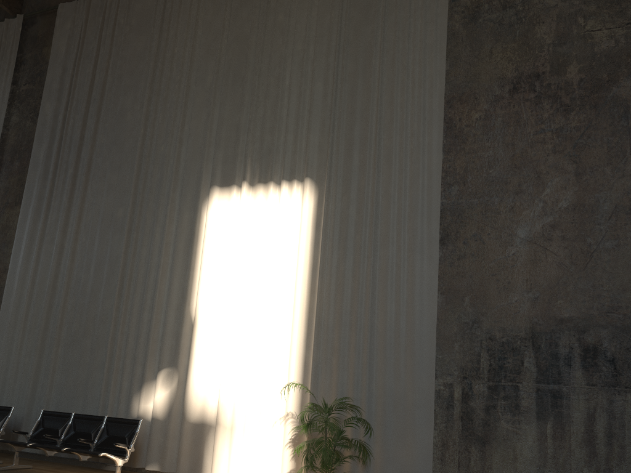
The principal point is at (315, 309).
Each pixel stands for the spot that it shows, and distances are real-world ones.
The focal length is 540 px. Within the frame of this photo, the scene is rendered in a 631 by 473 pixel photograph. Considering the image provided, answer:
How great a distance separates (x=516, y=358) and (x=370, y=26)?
5263mm

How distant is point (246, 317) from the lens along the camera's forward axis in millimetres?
7827

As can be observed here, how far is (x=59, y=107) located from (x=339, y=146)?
593 cm

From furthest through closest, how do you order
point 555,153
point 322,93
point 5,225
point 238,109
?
point 5,225, point 238,109, point 322,93, point 555,153

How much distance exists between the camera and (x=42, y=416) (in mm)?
7900

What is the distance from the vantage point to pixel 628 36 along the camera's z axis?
22.3ft

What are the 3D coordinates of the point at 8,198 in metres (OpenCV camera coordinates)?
(-5.93, -2.15, 10.48)

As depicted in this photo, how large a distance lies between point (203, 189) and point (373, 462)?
4.90 m

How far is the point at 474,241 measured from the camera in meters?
7.00

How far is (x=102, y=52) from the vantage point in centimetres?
1010

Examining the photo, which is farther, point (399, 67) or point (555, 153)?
point (399, 67)

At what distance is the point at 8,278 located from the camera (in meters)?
9.77

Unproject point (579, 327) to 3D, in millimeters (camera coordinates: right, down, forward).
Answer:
(3092, 207, 6342)

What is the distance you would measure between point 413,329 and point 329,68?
13.9 ft

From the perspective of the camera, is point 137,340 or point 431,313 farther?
point 137,340

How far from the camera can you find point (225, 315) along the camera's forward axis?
8015 millimetres

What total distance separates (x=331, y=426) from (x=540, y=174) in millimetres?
4102

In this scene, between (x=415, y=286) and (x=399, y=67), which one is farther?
(x=399, y=67)

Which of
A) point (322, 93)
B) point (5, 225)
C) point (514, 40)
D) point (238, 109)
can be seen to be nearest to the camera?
point (514, 40)

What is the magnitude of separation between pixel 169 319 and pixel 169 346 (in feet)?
1.33

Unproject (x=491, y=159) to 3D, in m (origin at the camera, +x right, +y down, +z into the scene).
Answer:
(2.31, -1.97, 7.12)

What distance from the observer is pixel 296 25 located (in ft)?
27.9

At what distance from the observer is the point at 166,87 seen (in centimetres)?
928
